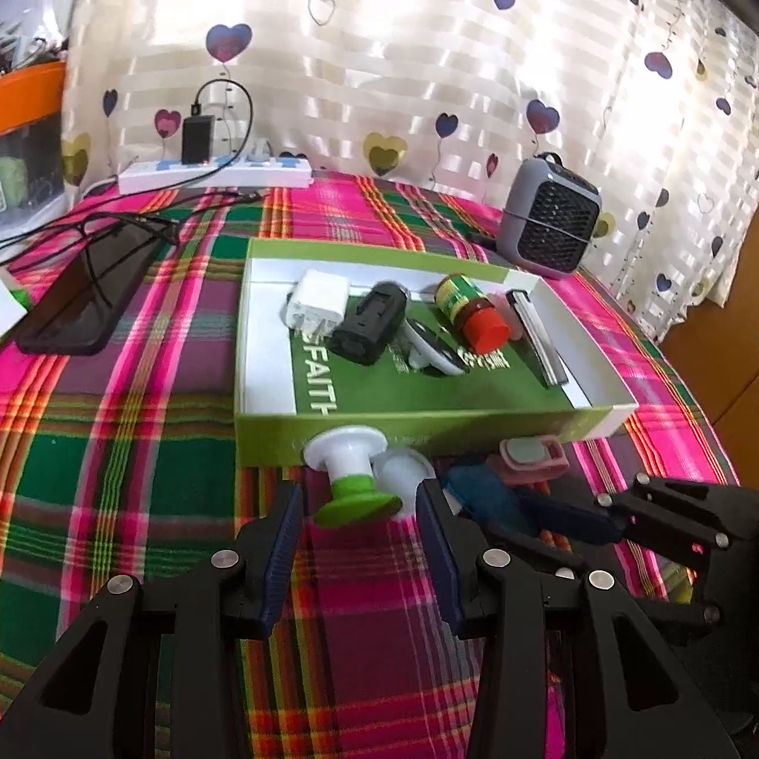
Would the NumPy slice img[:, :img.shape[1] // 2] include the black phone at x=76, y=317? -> Yes
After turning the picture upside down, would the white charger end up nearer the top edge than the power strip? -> Yes
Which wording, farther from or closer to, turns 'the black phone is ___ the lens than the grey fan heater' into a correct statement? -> Closer to
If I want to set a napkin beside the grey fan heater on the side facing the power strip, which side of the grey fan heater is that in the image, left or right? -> Left
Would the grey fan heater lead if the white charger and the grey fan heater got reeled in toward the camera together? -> No
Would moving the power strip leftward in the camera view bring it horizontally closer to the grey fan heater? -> No
